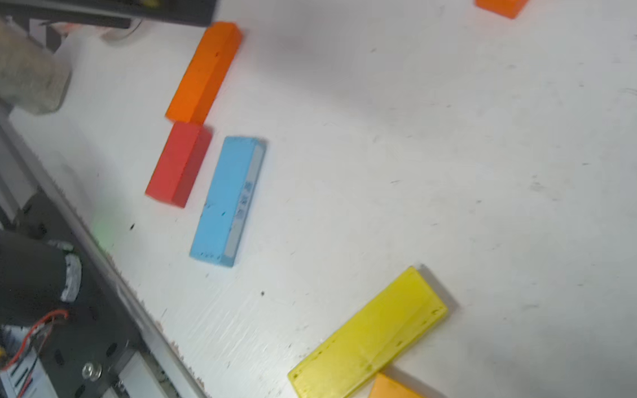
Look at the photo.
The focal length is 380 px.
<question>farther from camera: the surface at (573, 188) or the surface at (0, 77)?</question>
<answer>I'd go with the surface at (0, 77).</answer>
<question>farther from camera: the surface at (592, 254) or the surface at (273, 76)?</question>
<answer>I'd go with the surface at (273, 76).</answer>
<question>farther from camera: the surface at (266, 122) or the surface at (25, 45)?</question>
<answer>I'd go with the surface at (25, 45).</answer>
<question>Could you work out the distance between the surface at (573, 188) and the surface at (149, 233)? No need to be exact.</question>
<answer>About 268mm.</answer>
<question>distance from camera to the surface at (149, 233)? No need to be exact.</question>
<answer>It's about 277mm away.</answer>
